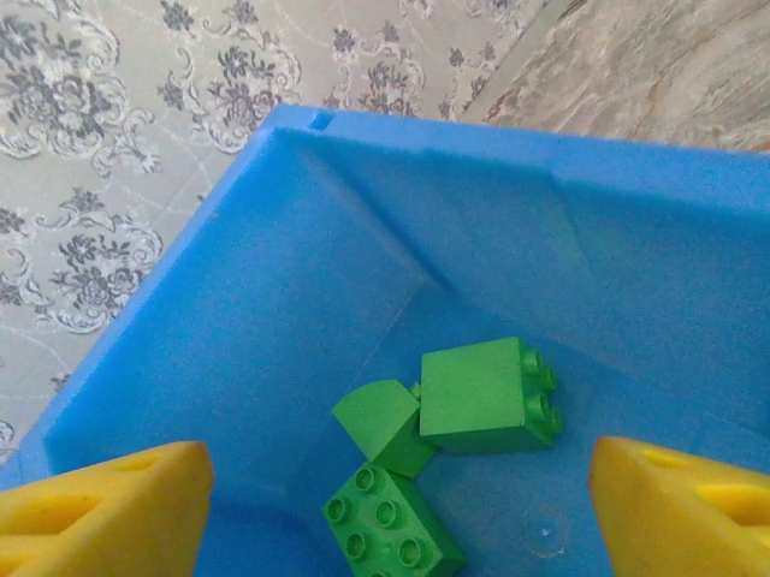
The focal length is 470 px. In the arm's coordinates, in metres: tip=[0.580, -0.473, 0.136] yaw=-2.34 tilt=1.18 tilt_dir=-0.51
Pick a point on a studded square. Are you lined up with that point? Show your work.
Studded square: pixel (391, 523)
Going straight down, the gripper lands at: (547, 543)
Offset right in the picture ≈ -0.046 m
Offset up in the picture ≈ 0.007 m
Picture right, in the arm's axes = (cos(yaw), sin(yaw)) = (cos(-2.34), sin(-2.34)) = (-0.696, -0.718)
Picture up, in the arm's axes = (-sin(yaw), cos(yaw)) = (0.718, -0.696)
Move = offset right · picture right + offset up · picture up = -0.046 · (-0.696, -0.718) + 0.007 · (0.718, -0.696) = (0.037, 0.028) m
New position = tip + move = (0.580, -0.473) + (0.037, 0.028) = (0.617, -0.445) m
Length of the move = √(0.037² + 0.028²) = 0.046 m
Lined up (within 0.02 m)? 0.046 ≥ 0.02, so no
